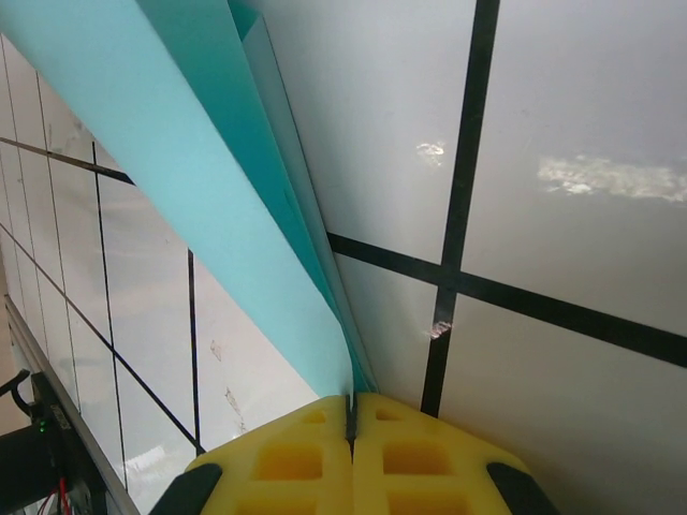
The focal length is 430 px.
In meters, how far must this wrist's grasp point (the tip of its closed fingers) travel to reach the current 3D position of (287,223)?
0.045

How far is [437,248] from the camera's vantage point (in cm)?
7.6

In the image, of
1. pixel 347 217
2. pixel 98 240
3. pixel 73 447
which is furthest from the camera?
pixel 73 447

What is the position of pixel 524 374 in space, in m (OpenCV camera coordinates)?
(0.029, 0.018, 0.068)

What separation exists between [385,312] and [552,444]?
0.121 feet

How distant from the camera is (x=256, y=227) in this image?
0.099m

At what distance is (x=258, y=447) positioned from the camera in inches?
2.70

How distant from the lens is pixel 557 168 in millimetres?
60

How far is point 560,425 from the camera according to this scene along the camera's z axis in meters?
0.065

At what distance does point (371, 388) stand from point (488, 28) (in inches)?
2.79

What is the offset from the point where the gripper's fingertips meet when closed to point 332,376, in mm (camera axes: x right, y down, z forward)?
(-5, -8, 5)

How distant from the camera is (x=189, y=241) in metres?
0.125

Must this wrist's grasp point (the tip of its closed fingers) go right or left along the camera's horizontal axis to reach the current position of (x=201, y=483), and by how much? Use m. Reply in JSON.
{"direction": "left", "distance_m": 0.022}

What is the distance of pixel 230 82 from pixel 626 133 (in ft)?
0.256

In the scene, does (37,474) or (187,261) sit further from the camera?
(37,474)

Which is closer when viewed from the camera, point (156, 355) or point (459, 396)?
point (459, 396)

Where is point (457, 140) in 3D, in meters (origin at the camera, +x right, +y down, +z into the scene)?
(0.019, -0.020, 0.070)

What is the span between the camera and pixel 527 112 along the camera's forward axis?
62 mm

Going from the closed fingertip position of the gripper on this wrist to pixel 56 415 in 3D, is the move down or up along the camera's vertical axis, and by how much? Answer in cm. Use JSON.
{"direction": "down", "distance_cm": 10.3}

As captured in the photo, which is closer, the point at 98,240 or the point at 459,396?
the point at 459,396

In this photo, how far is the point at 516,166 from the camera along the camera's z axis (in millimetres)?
64

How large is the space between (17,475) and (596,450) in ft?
1.398

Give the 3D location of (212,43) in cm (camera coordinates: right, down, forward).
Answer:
(-2.9, -4.9, 9.5)

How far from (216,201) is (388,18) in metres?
0.057

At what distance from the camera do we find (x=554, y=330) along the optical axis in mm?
64

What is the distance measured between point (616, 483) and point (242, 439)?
0.189 feet

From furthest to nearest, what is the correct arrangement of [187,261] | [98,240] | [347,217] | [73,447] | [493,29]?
[73,447] > [98,240] > [187,261] > [347,217] > [493,29]
